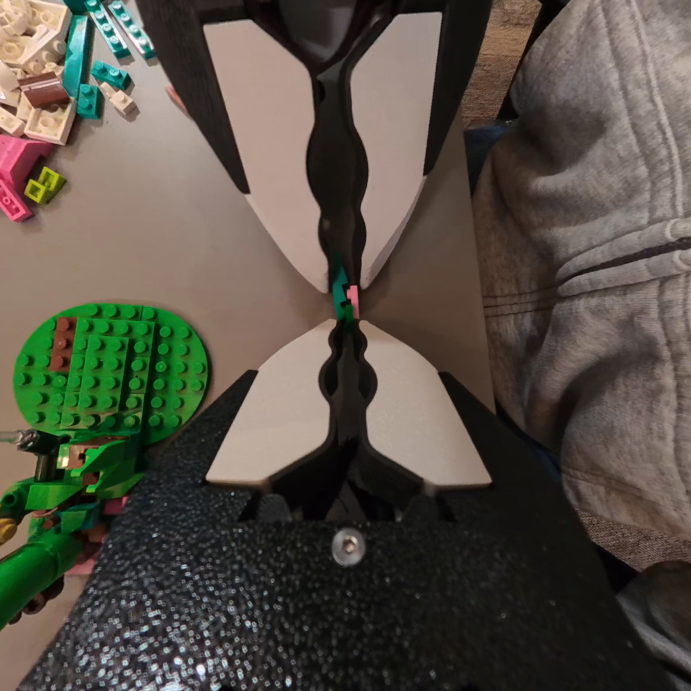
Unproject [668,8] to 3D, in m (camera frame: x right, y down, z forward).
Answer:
(0.111, -0.116, 0.100)

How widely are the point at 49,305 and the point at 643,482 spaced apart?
283mm

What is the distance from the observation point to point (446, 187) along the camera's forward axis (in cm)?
16.4

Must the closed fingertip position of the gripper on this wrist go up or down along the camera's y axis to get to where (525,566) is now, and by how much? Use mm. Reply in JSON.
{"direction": "down", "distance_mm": 46}

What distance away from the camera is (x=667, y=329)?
98 mm

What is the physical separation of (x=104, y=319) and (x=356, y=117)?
5.25 inches

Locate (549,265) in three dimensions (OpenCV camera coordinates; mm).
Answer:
(130, -51, 184)

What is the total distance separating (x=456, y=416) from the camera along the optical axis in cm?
8.0

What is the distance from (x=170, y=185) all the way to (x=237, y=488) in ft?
0.511

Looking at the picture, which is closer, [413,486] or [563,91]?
[413,486]

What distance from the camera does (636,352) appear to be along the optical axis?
116mm

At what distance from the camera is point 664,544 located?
0.625 ft

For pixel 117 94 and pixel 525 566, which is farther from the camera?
pixel 117 94

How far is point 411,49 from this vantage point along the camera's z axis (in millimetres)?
83

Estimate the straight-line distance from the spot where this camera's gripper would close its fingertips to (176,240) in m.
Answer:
0.095

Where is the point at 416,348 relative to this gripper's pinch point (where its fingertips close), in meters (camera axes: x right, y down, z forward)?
(0.037, 0.011, 0.008)

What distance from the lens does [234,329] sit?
0.143 m

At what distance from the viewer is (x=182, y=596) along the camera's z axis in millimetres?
44

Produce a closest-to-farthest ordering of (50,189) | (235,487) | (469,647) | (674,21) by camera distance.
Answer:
(469,647), (235,487), (674,21), (50,189)

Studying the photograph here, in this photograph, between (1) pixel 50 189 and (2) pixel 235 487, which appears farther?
(1) pixel 50 189

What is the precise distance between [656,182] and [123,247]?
221 millimetres

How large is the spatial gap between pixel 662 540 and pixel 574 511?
225mm

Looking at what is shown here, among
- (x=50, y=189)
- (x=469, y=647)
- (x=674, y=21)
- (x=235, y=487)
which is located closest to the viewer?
(x=469, y=647)

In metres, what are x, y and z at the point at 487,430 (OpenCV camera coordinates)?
(0.037, 0.022, 0.076)

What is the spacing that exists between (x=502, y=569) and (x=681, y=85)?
15.6 cm

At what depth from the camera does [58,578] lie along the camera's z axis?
10.3cm

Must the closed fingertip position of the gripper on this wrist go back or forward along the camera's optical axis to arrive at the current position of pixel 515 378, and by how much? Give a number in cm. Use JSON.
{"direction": "forward", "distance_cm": 7.5}
